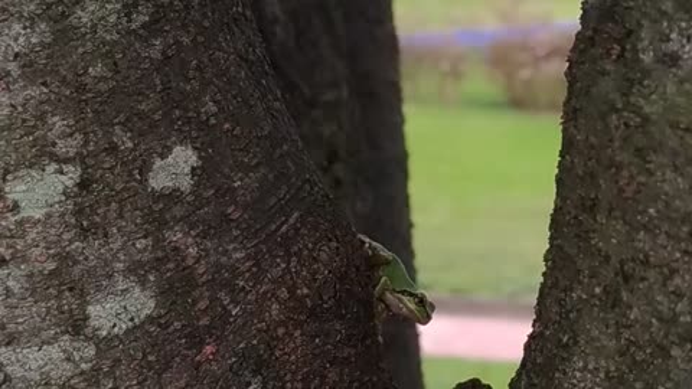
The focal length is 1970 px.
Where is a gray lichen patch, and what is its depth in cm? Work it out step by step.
Pixel: (118, 307)
Endpoints: (88, 322), (152, 294)
Apparent size = √((152 - 88)² + (322 - 294)²) = 70 px
Physical size ≈ 2.8 cm
Distance = focal length · physical size / apparent size = 1970 · 2.8 / 70 = 78.8 cm
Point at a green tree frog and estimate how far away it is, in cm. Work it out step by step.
Pixel: (395, 287)
Endpoints: (361, 234), (424, 324)
Apparent size = √((424 - 361)² + (324 - 234)²) = 110 px
Physical size ≈ 4.7 cm
Distance = focal length · physical size / apparent size = 1970 · 4.7 / 110 = 84.2 cm
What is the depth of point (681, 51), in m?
0.769
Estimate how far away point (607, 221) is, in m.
0.784
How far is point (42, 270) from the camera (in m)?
0.789
